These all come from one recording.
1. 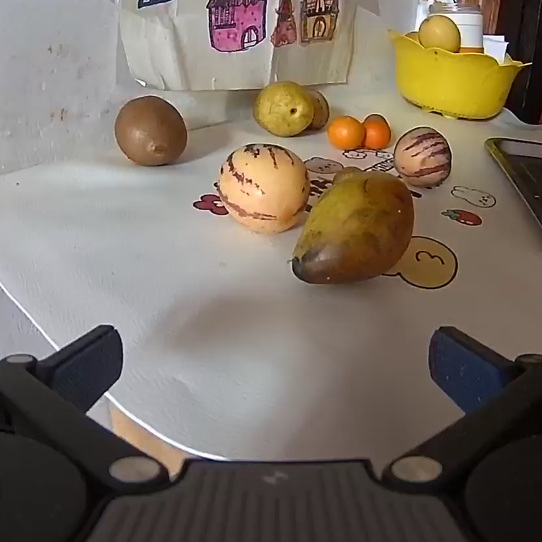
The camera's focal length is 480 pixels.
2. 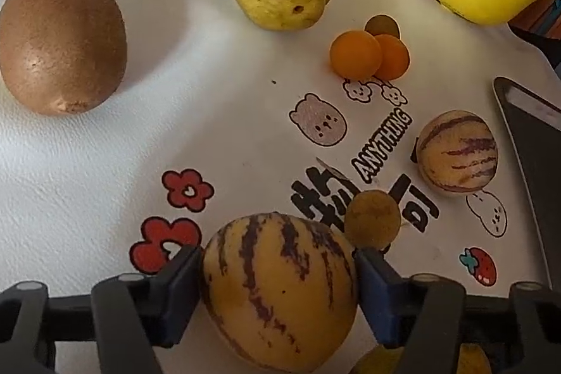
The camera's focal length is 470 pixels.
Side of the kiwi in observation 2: left.
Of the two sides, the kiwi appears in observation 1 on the left.
